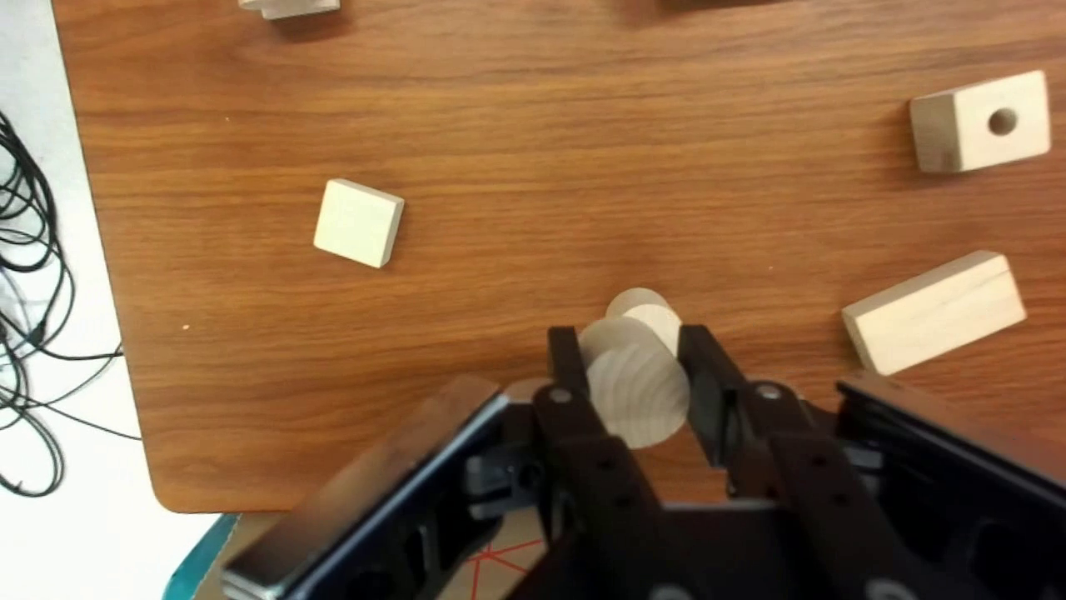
width of the plain oblong block near (953, 305)? (Unit: mm)
Answer: 32
